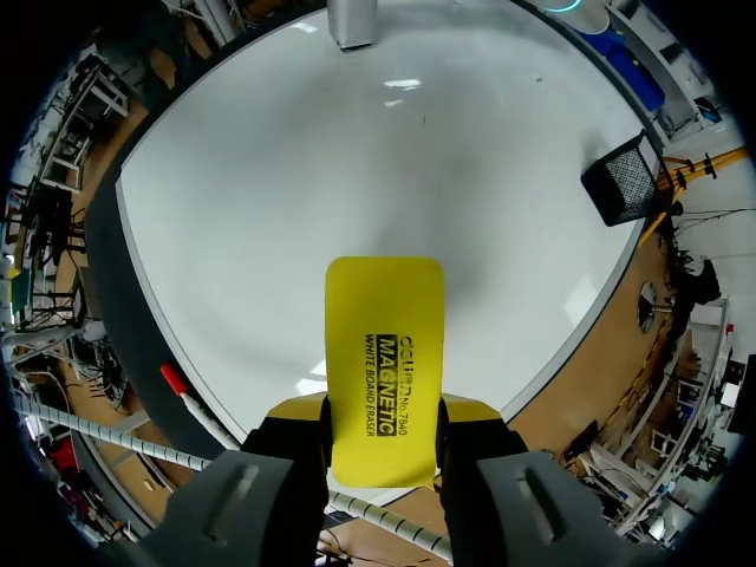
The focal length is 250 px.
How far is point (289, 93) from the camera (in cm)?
19.3
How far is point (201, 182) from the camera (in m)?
0.190
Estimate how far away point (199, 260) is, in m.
0.190
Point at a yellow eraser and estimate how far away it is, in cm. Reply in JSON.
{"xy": [384, 301], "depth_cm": 9.4}
